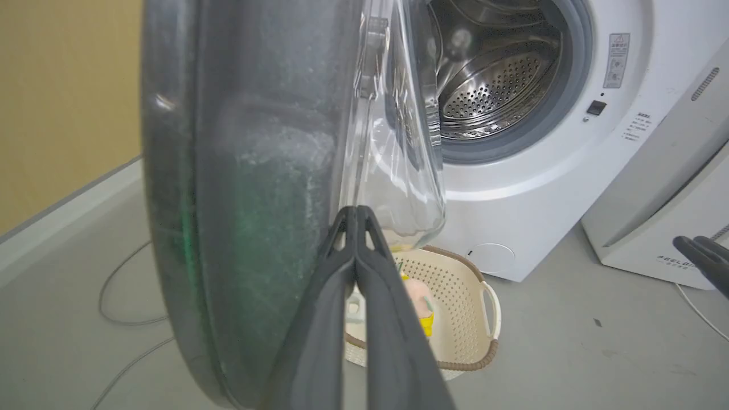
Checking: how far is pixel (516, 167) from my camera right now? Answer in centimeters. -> 53.8 cm
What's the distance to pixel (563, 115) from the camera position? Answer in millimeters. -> 463 mm
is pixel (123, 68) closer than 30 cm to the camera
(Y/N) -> N
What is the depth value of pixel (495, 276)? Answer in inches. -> 29.6 in
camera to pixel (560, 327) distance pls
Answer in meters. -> 0.661 m
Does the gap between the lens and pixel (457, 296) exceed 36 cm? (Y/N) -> Y
